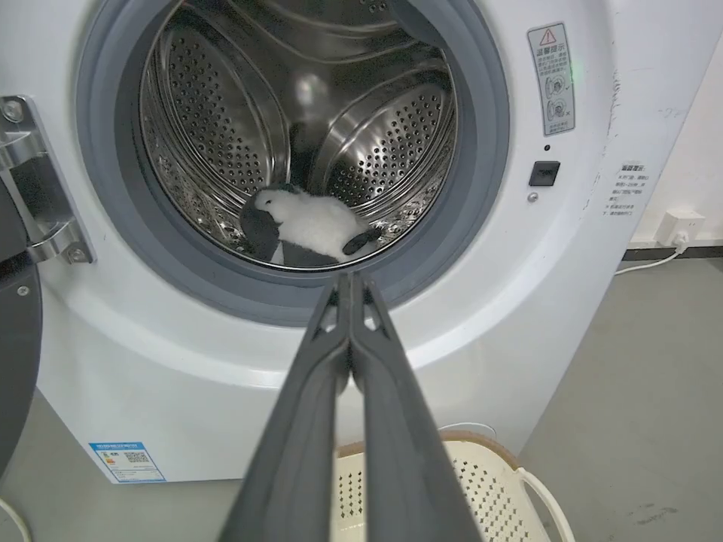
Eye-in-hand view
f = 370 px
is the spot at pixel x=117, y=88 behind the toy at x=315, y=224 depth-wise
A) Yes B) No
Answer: B) No
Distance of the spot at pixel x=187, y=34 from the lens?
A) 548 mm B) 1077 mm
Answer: A) 548 mm
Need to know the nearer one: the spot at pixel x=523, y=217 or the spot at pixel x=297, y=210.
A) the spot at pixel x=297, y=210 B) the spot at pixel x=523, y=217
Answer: B) the spot at pixel x=523, y=217
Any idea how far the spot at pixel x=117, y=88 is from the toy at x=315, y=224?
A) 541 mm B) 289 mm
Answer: B) 289 mm
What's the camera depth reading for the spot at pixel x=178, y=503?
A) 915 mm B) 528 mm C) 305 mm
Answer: B) 528 mm
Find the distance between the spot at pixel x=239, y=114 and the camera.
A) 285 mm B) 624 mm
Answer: B) 624 mm
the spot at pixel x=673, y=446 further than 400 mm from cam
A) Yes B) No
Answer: A) Yes
